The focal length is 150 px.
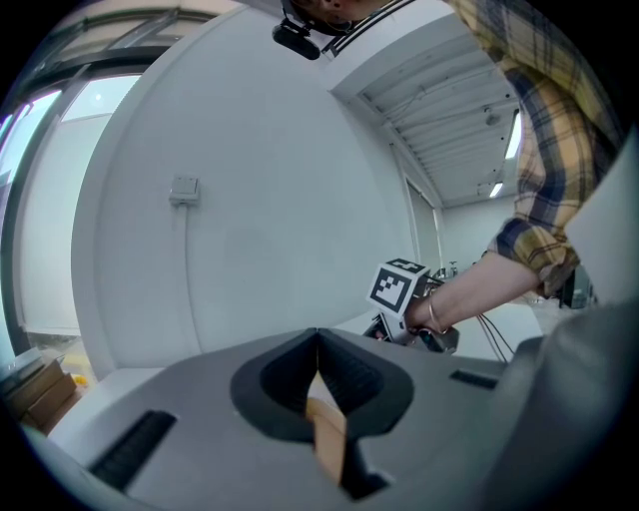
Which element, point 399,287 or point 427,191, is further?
point 427,191

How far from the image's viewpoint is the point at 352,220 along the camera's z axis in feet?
2.902

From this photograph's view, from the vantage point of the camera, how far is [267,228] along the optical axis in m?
0.532

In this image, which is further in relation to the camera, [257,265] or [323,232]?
[323,232]

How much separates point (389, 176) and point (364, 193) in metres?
0.790

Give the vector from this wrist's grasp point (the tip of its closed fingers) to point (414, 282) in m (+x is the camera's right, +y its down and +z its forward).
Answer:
(0.117, -0.016, 0.064)

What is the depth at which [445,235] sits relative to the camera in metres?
3.526

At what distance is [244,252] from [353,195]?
769 millimetres

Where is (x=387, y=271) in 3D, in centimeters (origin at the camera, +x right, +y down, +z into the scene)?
(10.1, 2.6, 20.7)

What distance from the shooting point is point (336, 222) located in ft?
2.576

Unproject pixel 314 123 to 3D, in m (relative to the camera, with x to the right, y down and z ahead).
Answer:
(-0.029, -0.849, 0.791)

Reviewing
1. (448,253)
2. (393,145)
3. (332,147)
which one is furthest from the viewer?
(448,253)

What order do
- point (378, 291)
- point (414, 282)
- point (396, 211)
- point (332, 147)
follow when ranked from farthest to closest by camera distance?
point (396, 211) → point (332, 147) → point (378, 291) → point (414, 282)

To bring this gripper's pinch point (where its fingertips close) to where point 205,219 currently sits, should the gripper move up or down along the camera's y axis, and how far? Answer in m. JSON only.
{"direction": "up", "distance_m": 0.165}

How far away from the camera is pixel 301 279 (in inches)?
23.14

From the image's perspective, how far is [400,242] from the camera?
4.586 ft

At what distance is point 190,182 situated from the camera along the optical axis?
35.1 cm

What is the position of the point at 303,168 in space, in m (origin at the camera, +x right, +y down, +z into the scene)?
(-0.076, -0.425, 0.680)

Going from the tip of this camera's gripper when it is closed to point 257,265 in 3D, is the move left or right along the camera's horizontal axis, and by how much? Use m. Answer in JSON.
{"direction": "left", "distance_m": 0.217}

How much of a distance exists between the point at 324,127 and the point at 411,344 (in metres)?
1.224

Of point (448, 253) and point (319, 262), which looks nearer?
point (319, 262)

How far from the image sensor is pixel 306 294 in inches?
23.16

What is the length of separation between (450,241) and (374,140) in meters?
3.774

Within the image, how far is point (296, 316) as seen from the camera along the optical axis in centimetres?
54.6

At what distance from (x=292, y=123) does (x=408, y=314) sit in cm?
98.7

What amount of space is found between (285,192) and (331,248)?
33.8 cm

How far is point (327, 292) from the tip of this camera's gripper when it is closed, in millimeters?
574
